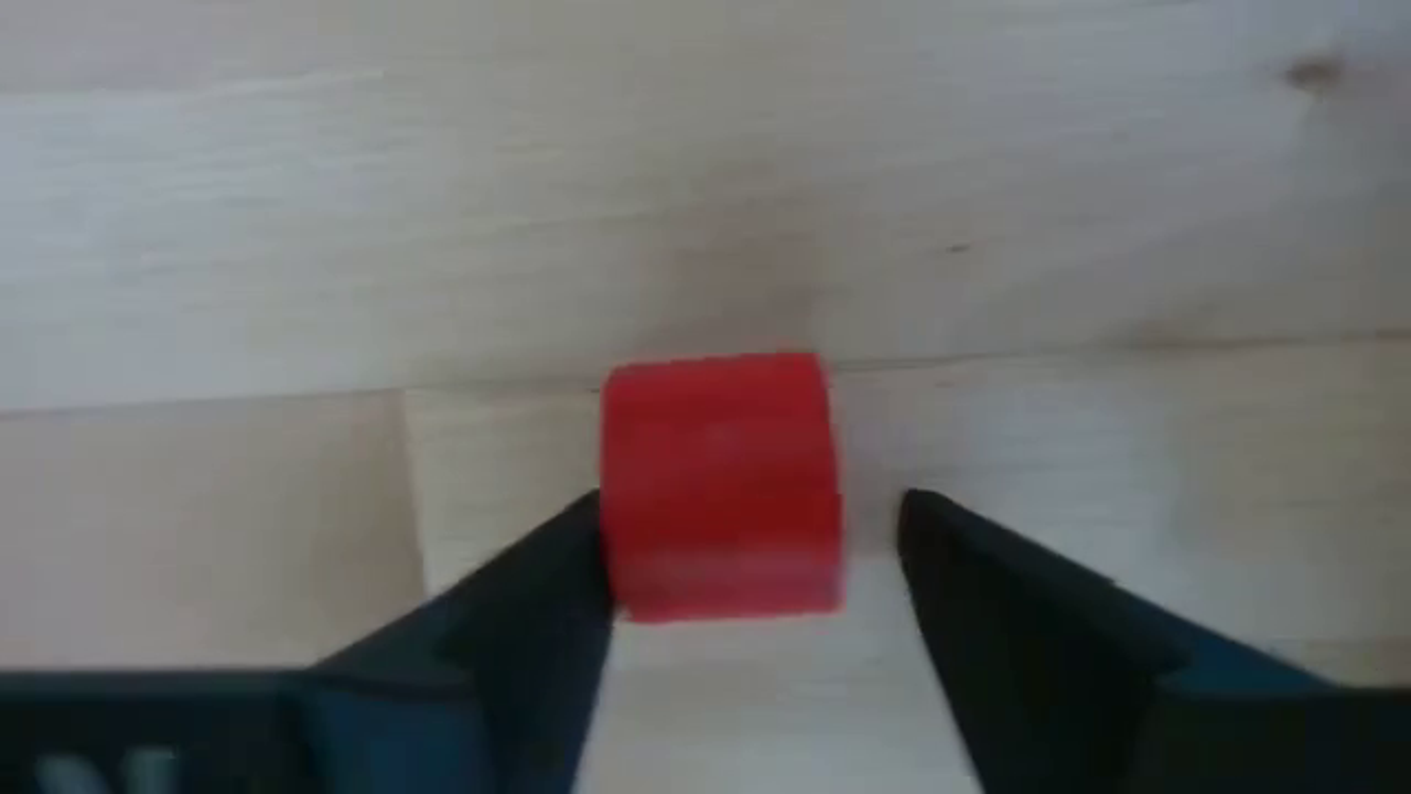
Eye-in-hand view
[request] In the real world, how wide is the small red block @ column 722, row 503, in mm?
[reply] 27 millimeters
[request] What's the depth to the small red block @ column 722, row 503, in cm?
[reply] 8.1 centimeters
